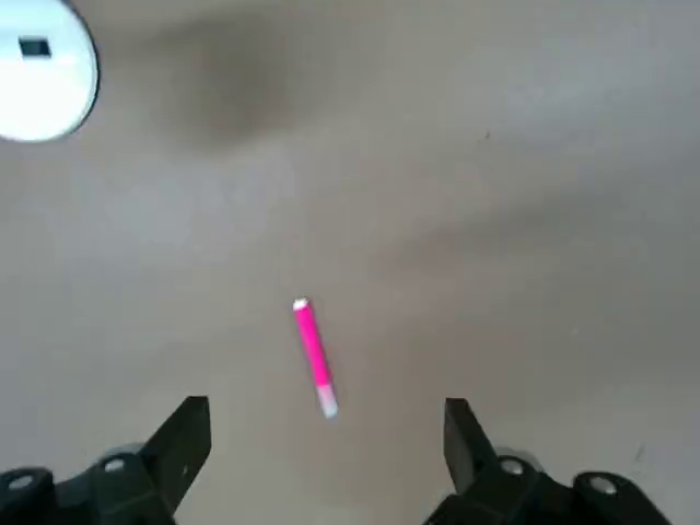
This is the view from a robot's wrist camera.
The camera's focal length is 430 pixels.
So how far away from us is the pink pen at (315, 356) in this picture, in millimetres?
448 millimetres.

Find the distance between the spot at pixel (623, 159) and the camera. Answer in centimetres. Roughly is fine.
41 centimetres from the camera.

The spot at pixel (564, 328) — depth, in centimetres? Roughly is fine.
That's 45 centimetres.

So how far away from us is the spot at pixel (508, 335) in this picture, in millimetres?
Roughly 449 millimetres from the viewpoint.

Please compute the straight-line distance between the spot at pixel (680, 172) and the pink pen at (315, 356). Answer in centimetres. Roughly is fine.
It comes to 41 centimetres.

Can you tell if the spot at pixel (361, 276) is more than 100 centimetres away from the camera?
No.

